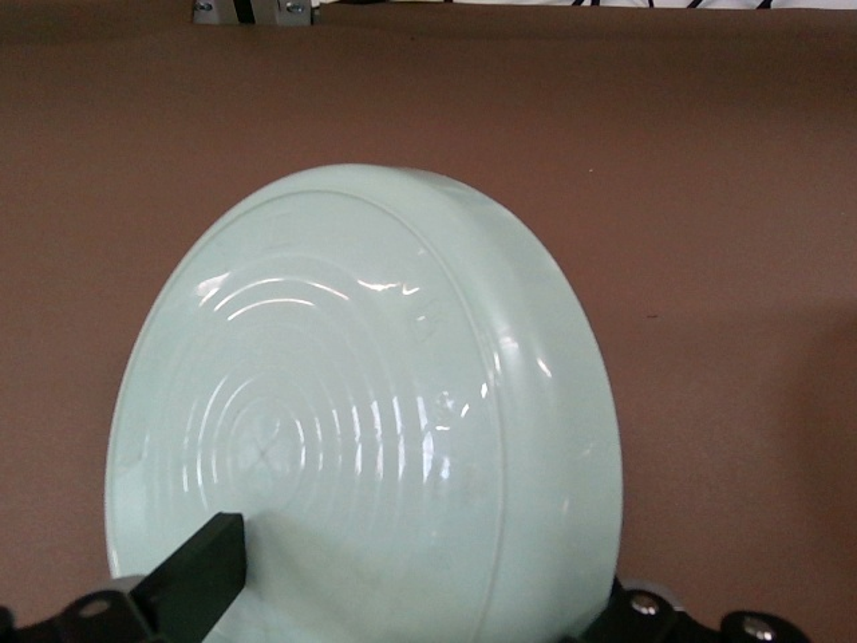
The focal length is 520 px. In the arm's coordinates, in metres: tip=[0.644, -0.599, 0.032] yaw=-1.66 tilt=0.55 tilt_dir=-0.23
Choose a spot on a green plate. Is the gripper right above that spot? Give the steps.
Green plate: at (375, 401)
Spot straight below the gripper: (400, 523)
Offset right in the picture ~ -0.007 m
Offset up in the picture ~ 0.022 m
Picture right, in the arm's axes = (cos(yaw), sin(yaw)) = (cos(-1.66), sin(-1.66)) = (-0.089, -0.996)
Picture up, in the arm's axes = (-sin(yaw), cos(yaw)) = (0.996, -0.089)
Move = offset right * picture right + offset up * picture up = -0.007 * (-0.089, -0.996) + 0.022 * (0.996, -0.089) = (0.023, 0.005) m
Goal = tip + move = (0.644, -0.599) + (0.023, 0.005) = (0.667, -0.594) m
Distance to move = sqrt(0.023**2 + 0.005**2) = 0.024 m
Lined up (within 0.02 m)? 0.024 >= 0.02, so no
